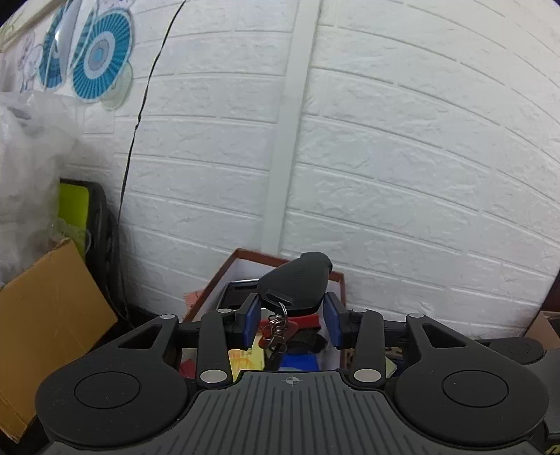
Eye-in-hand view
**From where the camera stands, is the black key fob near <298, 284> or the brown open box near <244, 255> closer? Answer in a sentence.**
From the camera's viewpoint, the closer of the black key fob near <298, 284> and the brown open box near <244, 255> is the black key fob.

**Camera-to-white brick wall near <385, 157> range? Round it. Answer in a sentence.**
The white brick wall near <385, 157> has a depth from the camera of 35 cm.

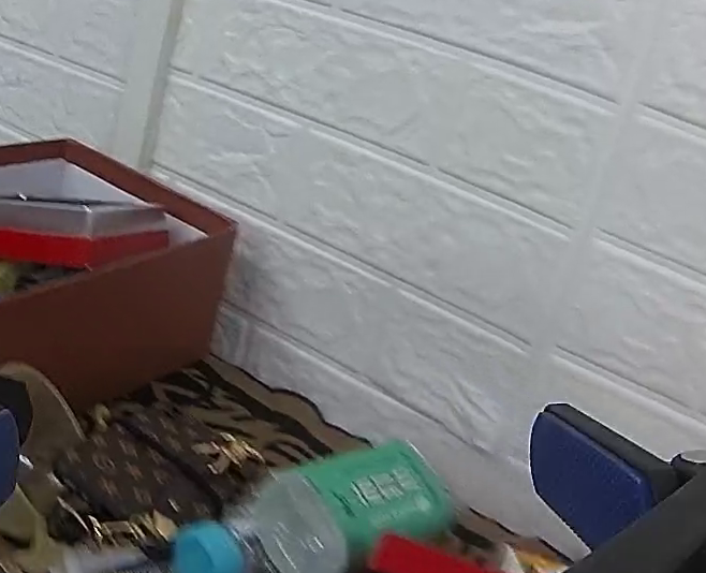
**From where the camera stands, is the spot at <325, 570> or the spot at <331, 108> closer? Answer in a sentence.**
From the camera's viewpoint, the closer of the spot at <325, 570> and the spot at <331, 108> is the spot at <325, 570>.

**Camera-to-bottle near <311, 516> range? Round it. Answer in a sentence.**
The bottle near <311, 516> has a depth from the camera of 35 cm.

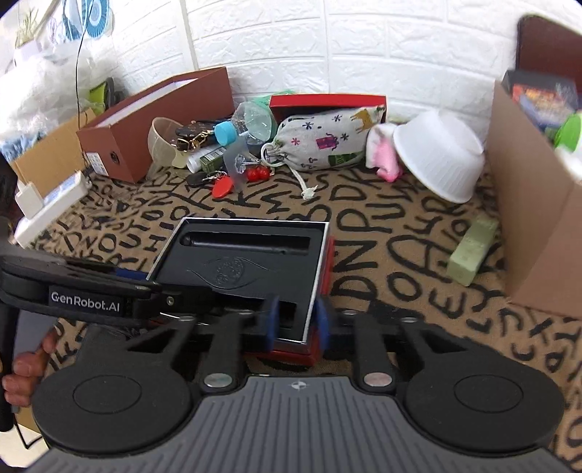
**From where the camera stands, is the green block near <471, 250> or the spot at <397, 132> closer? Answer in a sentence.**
From the camera's viewpoint, the closer of the green block near <471, 250> and the spot at <397, 132> is the green block near <471, 250>.

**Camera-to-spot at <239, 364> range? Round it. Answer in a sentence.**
The spot at <239, 364> has a depth from the camera of 6 cm.

